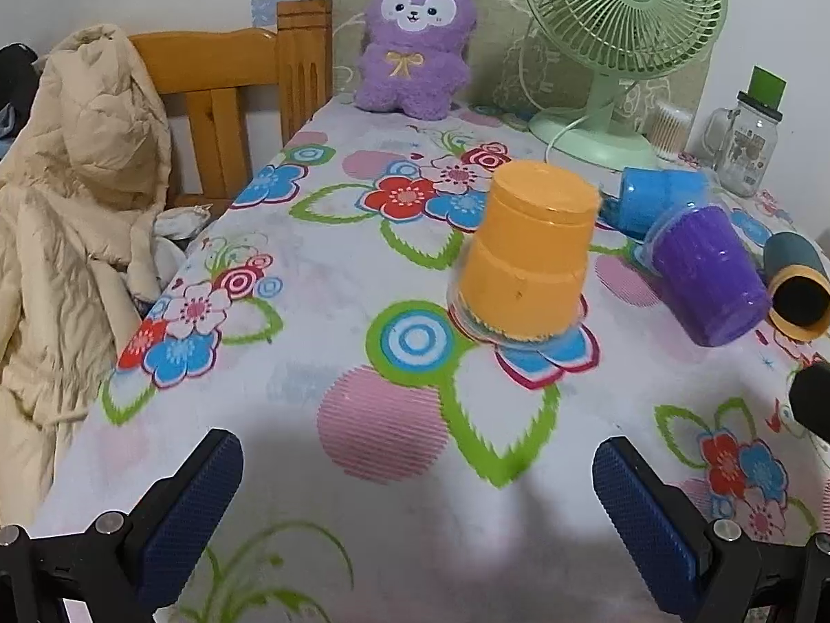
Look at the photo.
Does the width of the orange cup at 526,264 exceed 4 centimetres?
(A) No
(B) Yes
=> B
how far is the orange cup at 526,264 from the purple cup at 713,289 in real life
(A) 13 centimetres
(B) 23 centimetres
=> A
